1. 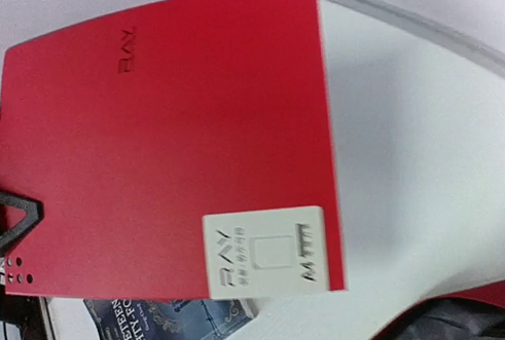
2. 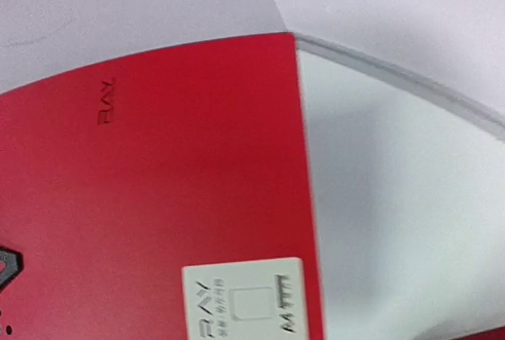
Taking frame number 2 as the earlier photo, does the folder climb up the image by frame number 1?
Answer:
yes
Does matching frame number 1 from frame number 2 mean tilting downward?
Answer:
yes
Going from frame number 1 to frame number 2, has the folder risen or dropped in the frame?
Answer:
dropped
